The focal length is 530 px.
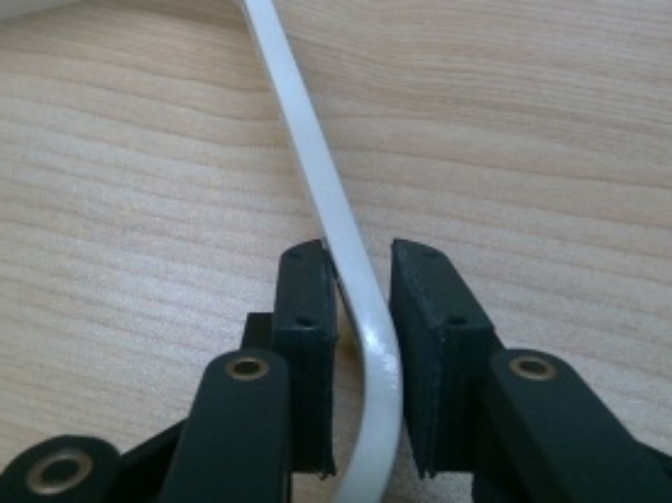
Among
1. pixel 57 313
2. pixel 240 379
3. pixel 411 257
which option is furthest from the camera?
pixel 57 313

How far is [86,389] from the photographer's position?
0.12 m

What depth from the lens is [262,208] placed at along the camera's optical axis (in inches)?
5.23

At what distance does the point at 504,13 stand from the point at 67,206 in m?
0.14

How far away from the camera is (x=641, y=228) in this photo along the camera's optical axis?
0.13 m

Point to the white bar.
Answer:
(316, 164)

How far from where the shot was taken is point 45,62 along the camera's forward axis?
15.3cm

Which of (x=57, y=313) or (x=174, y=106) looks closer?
(x=57, y=313)

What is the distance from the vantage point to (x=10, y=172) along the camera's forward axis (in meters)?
0.14

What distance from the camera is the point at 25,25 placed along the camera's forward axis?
0.522 feet

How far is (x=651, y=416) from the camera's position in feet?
0.37

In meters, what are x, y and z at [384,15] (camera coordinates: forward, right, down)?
(0.159, 0.015, -0.071)

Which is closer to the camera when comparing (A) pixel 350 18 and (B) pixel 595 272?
(B) pixel 595 272

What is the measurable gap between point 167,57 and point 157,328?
8.2 centimetres

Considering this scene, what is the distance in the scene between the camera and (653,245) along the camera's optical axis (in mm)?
129

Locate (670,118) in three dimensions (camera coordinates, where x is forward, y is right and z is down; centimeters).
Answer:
(14.4, 8.9, -3.5)

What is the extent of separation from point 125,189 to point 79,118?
29 millimetres

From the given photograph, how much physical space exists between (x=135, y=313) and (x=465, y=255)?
79mm
